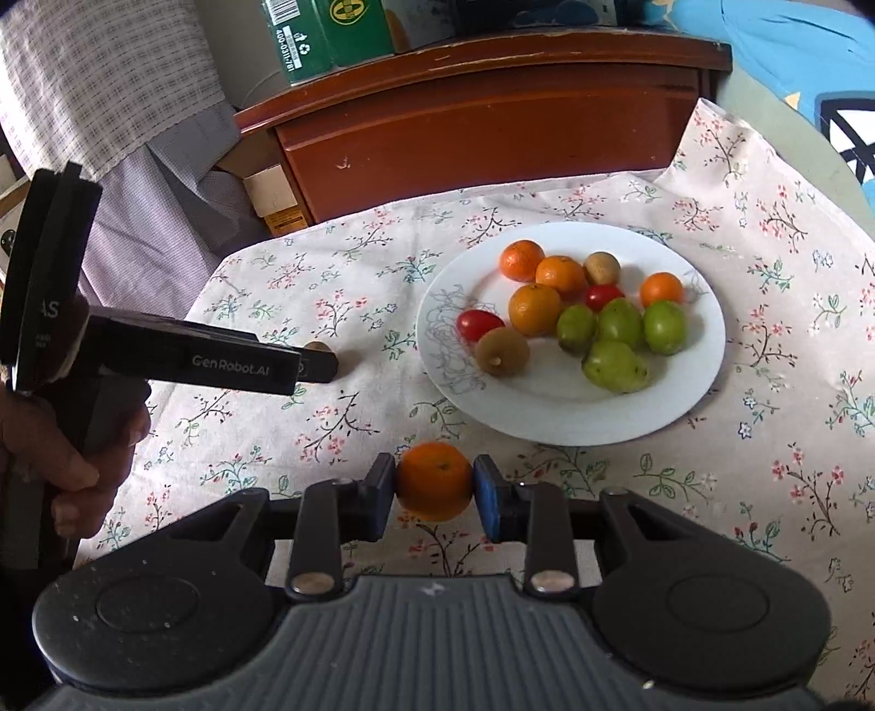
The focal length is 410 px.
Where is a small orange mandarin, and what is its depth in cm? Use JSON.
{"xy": [434, 482], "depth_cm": 12.8}
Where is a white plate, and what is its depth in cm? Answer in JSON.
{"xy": [705, 350], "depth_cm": 20.1}
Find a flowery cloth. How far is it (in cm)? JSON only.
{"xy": [766, 383], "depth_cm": 18.3}
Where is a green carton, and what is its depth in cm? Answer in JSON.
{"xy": [323, 39], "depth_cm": 26.7}
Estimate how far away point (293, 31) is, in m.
0.262
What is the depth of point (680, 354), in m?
0.209
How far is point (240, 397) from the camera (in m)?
0.291
